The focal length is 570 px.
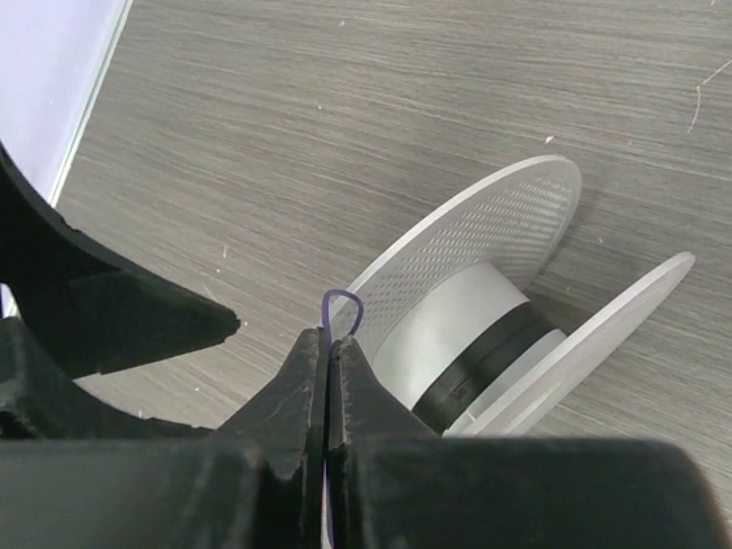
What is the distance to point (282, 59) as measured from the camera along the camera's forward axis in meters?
0.489

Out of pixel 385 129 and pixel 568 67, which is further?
pixel 385 129

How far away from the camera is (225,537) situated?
33 mm

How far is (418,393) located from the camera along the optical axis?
24.4 cm

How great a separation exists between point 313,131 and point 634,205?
0.246m

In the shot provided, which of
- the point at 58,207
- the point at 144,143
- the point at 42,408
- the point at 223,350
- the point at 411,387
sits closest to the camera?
the point at 42,408

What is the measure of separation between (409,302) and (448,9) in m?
0.284

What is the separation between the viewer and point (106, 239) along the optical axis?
1.806 ft

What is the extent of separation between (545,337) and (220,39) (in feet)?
1.413

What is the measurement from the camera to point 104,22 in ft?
1.980

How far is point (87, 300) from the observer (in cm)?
19.9

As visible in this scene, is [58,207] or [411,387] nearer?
[411,387]

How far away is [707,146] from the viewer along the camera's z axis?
34.1 centimetres

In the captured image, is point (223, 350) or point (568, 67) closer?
point (568, 67)

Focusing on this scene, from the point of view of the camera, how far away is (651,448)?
0.036 meters

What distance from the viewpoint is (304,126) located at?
0.468 m

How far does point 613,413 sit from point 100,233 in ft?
1.580

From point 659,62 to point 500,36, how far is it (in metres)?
0.106

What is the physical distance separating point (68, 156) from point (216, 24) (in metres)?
0.221

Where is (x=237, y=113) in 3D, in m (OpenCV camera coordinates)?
(-0.115, -0.144, 0.501)

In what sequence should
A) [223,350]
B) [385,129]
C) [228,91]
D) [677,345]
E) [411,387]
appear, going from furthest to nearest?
[228,91] > [223,350] > [385,129] > [677,345] > [411,387]

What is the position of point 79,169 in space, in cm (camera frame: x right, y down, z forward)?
(-30.4, -11.1, 58.5)

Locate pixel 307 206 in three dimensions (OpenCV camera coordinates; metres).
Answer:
(-0.048, -0.055, 0.454)
